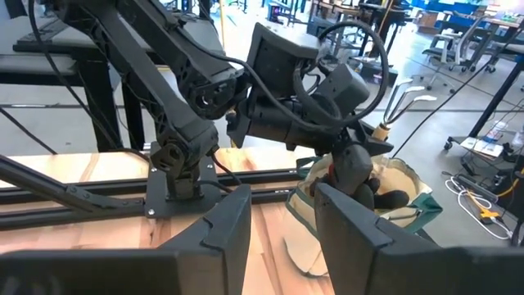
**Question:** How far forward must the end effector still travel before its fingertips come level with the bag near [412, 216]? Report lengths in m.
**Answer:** The bag near [412, 216]: 0.196 metres.

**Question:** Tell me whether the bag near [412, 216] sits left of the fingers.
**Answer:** no

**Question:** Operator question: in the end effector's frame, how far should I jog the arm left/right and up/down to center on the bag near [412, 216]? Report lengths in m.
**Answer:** Go 0.188 metres to the right and 0.149 metres down.

